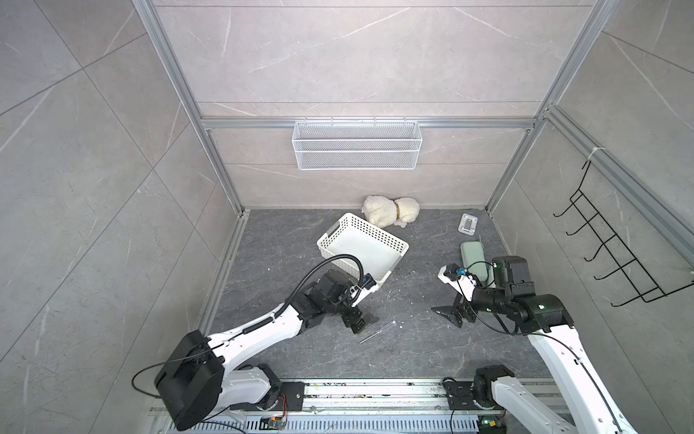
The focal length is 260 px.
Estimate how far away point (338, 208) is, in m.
1.243
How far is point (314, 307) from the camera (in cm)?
60.2
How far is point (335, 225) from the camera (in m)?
1.069
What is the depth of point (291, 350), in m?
0.837
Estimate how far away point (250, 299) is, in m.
0.952
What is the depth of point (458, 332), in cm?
87.2
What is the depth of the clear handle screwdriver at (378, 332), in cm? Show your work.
Edge pixels: (360, 343), (396, 321)
True span ≈ 13.7 cm
Span in pixels = √((396 - 360)² + (343 - 321)²) = 42 px
Distance from the camera = focal length · true span / span in pixels = 260 · 13.7 / 42 = 84.8 cm
